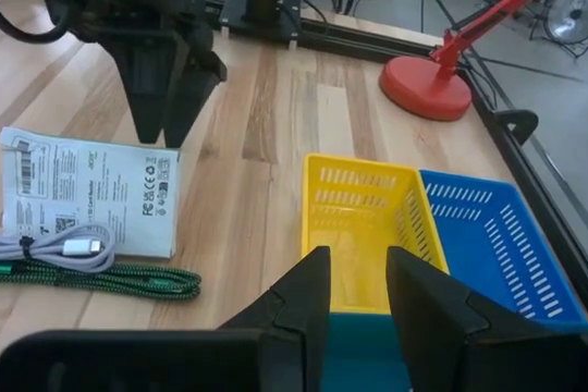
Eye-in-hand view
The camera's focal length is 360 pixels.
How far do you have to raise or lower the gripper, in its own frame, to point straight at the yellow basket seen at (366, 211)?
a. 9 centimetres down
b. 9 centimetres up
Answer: a. 9 centimetres down
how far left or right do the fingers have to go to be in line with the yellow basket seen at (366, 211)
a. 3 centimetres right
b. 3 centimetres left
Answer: a. 3 centimetres right
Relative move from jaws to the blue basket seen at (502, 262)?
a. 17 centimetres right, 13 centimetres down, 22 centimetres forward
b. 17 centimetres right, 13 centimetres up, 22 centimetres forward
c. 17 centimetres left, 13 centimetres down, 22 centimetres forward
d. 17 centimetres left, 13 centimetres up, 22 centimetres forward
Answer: a. 17 centimetres right, 13 centimetres down, 22 centimetres forward
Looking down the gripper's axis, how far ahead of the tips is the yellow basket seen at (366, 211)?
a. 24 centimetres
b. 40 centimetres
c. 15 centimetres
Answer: a. 24 centimetres
